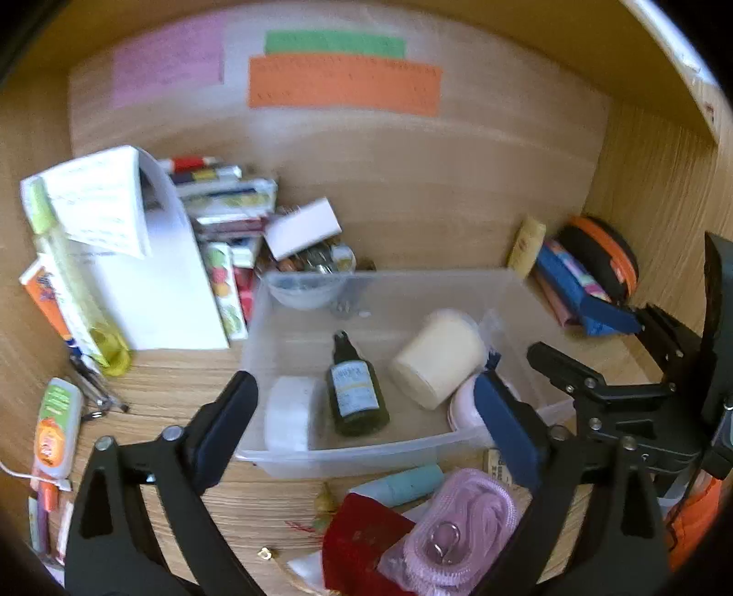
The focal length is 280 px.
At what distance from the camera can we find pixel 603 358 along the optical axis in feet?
0.940

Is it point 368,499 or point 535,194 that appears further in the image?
point 535,194

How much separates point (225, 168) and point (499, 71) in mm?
330

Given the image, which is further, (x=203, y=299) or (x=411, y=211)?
(x=411, y=211)

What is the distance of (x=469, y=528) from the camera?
119 mm

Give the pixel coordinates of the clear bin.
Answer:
(348, 456)

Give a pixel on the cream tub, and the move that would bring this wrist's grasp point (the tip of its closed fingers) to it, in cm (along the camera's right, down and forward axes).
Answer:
[438, 358], offset (5.4, 1.1, 7.6)

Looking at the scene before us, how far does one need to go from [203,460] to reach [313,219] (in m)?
0.229

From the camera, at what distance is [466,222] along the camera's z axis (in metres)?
0.369

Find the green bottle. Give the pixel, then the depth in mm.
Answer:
[354, 389], 196 mm

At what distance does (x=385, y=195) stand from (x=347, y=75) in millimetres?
153

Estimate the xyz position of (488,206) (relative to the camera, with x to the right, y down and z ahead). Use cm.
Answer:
(17.0, -12.9, 35.8)

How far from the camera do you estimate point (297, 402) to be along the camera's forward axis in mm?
159

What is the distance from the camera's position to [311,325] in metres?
0.292

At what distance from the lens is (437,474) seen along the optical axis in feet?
0.585

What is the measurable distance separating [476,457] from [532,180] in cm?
36.9

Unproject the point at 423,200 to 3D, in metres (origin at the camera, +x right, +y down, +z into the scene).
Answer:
(0.070, -0.123, 0.339)

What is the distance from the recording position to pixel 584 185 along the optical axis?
348mm

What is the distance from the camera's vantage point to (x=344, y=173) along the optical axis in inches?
11.81

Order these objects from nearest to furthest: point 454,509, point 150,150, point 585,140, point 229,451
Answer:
1. point 229,451
2. point 454,509
3. point 150,150
4. point 585,140

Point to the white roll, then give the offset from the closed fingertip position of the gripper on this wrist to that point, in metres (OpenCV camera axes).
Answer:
[289,412], offset (-0.047, 0.034, 0.024)
